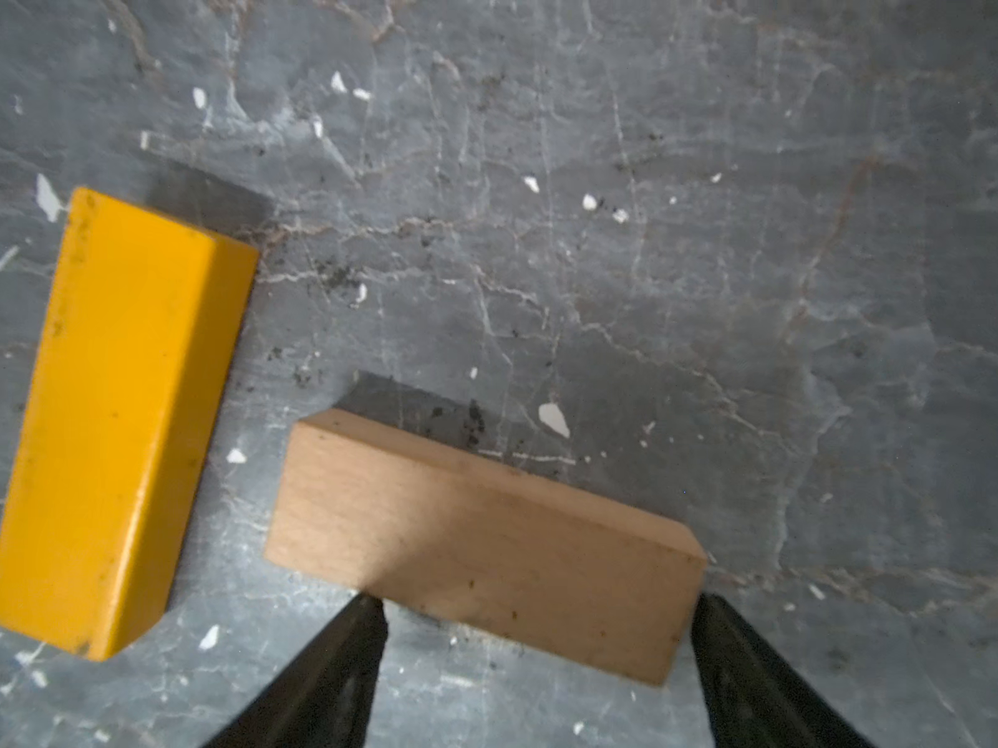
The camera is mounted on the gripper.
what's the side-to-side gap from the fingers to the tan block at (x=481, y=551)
left: 0.5in

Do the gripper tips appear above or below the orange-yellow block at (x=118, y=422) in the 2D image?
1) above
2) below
2

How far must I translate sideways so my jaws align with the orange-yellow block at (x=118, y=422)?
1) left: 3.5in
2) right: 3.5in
1

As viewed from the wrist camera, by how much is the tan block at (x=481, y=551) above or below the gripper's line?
up: 0.7in

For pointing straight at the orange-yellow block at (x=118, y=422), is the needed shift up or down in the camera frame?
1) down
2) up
2

